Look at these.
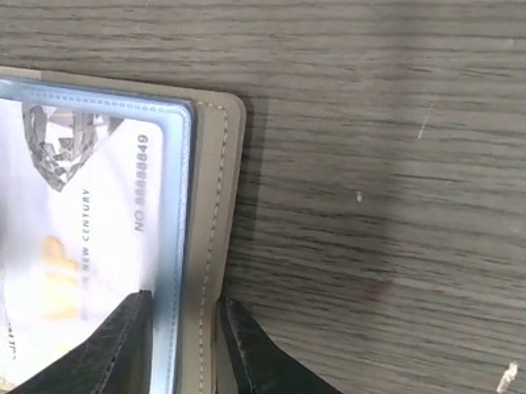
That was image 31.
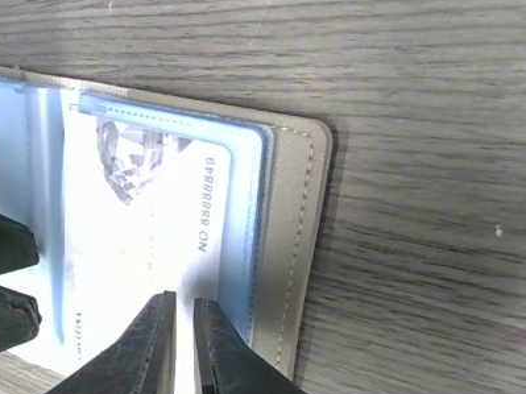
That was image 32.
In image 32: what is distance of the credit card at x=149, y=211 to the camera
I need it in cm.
15.1 cm
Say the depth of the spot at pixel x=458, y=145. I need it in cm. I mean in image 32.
12.2 cm
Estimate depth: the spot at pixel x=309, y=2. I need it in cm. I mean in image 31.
13.2 cm
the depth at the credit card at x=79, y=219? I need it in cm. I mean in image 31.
15.2 cm
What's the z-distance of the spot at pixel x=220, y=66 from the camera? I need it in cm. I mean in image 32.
14.4 cm
